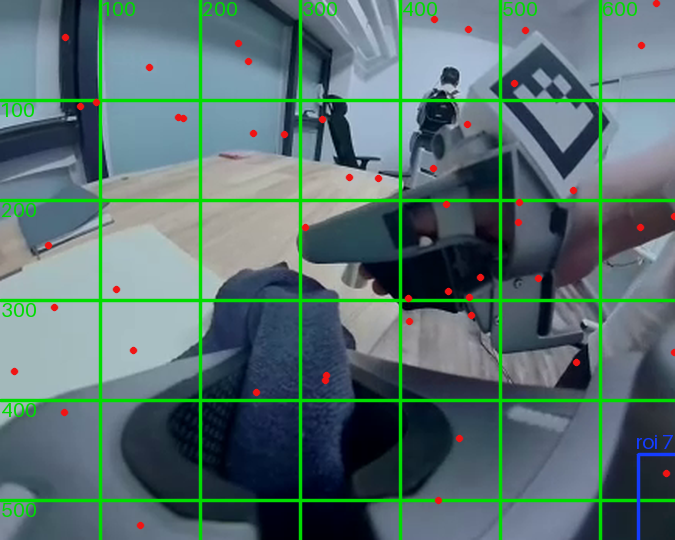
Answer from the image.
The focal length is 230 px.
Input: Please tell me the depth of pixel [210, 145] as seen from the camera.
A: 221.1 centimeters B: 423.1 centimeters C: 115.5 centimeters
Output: C
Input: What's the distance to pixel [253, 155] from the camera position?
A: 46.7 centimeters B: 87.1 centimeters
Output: B
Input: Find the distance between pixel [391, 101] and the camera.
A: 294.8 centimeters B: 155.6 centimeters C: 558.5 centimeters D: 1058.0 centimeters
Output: A
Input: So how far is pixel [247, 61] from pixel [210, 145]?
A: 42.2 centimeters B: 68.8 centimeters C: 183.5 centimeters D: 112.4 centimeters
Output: B
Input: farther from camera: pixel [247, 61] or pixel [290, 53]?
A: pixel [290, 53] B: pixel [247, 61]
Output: A
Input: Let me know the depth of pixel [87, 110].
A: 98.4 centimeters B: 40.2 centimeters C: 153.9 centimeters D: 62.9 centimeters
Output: B
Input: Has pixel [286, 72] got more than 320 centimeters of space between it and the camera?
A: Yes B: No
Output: B
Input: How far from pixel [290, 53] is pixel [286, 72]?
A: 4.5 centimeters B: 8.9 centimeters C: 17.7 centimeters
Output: C
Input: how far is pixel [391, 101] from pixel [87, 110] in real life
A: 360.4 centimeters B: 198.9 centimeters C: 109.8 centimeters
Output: A
